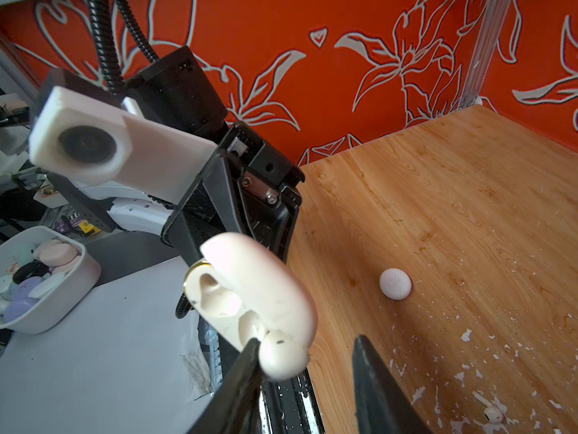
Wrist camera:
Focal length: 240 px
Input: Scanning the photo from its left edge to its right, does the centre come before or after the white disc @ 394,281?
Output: before
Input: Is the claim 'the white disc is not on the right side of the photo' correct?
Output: no
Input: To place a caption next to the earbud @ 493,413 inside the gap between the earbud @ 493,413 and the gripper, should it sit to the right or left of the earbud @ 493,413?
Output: left
